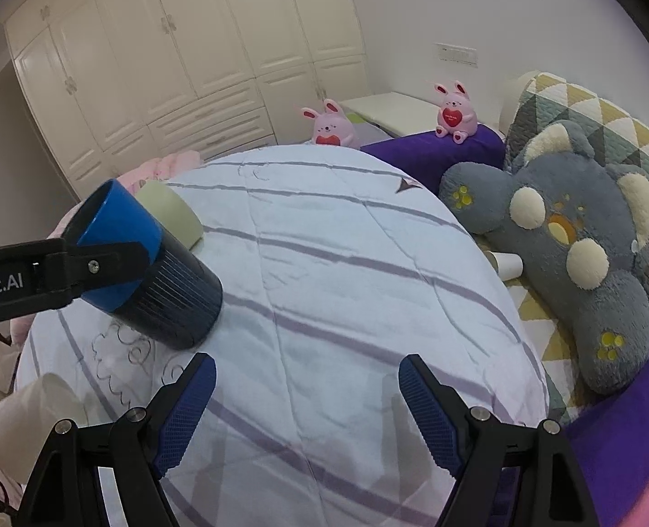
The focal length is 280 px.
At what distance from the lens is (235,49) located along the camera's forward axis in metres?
1.332

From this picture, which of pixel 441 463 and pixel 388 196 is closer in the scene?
pixel 441 463

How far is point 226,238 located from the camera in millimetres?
244

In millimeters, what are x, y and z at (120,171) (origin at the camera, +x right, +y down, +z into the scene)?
(-1434, -701, 1545)

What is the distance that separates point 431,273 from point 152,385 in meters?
0.198

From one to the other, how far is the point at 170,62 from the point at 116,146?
69.5cm

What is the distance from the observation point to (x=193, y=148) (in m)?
1.664

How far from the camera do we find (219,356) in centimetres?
15.7

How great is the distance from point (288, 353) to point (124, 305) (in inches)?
3.73

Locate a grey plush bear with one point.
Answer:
(574, 264)

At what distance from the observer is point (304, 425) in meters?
0.118

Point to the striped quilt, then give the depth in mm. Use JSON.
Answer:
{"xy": [334, 269], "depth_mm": 189}

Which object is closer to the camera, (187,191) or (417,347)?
(417,347)

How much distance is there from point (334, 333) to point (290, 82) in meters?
1.916

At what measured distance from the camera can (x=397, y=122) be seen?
1.033 metres

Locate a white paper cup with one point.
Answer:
(38, 409)

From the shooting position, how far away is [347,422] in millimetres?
116

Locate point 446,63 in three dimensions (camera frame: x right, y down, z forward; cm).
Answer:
(56.9, -92.0, 95.1)

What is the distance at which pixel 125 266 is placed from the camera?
10.3cm
